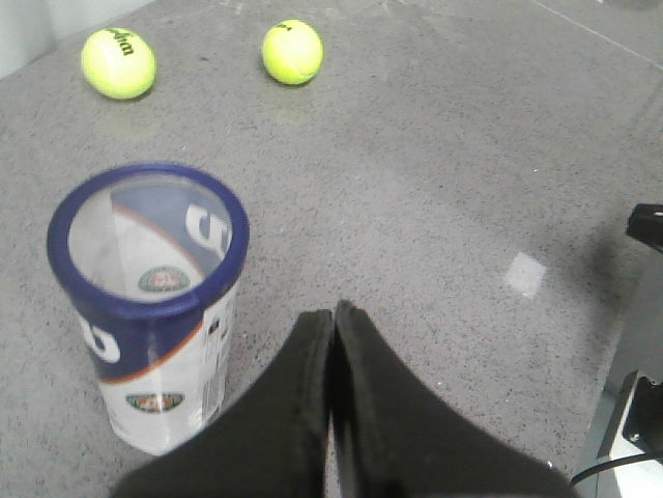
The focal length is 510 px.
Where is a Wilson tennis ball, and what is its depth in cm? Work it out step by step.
Location: (118, 62)
Endpoints: (118, 28), (118, 99)
Span in the image = 99 - 28 = 71 px
Real span ≈ 6.5 cm
Distance = focal length * real span / span in the image = 510 * 6.5 / 71 = 46.7 cm
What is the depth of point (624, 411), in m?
0.53
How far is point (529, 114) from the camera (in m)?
0.64
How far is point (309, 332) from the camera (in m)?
0.11
